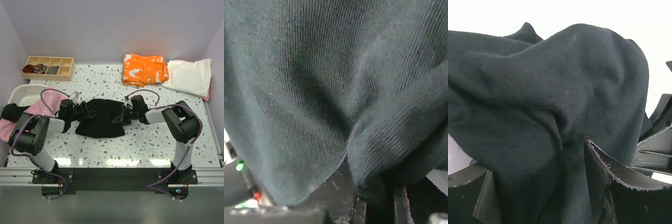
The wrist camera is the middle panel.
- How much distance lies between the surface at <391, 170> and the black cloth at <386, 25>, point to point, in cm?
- Approximately 4.2 cm.
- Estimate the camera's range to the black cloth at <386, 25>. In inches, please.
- Close to 3.8 in.
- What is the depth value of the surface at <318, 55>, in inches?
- Roughly 4.7 in from the viewpoint.
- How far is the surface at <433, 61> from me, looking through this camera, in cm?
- Its depth is about 8.7 cm.
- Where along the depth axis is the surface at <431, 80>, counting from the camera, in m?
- I'd say 0.085 m.
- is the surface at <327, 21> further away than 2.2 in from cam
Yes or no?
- yes
